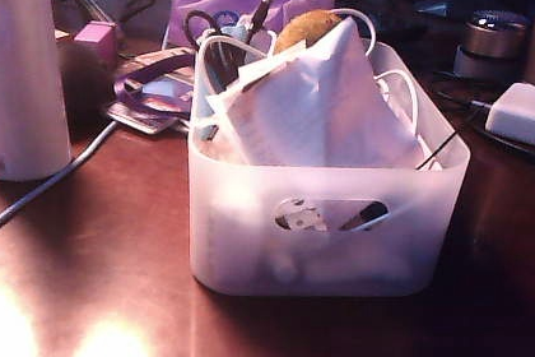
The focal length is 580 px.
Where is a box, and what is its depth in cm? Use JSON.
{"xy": [245, 254], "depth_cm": 31.5}
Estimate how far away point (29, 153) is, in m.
0.41
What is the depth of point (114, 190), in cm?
41.8
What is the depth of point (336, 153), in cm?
30.6
